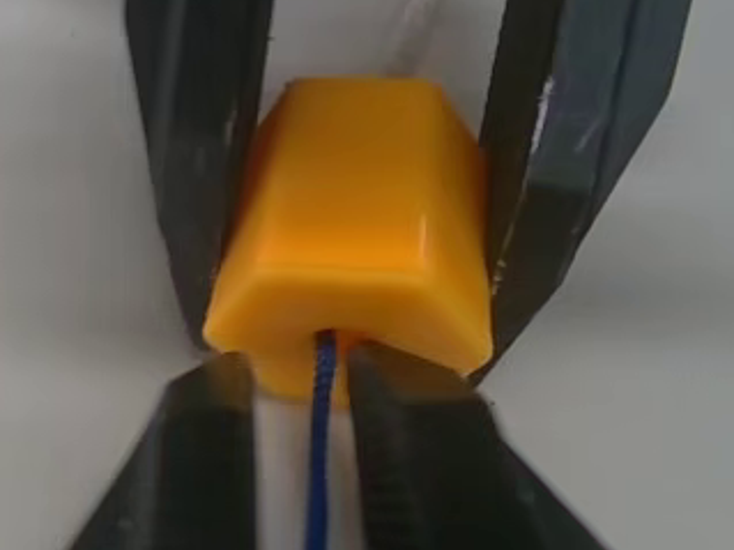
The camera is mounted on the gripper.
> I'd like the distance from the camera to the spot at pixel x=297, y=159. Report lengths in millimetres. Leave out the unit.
101
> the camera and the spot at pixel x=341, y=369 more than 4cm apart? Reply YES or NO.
YES
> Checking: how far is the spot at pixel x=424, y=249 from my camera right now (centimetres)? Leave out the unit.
9.3
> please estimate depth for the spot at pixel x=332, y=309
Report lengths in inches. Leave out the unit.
3.8
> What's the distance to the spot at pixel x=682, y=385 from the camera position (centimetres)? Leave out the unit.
12.1
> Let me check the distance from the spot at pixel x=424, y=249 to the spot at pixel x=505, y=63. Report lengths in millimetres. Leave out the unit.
32
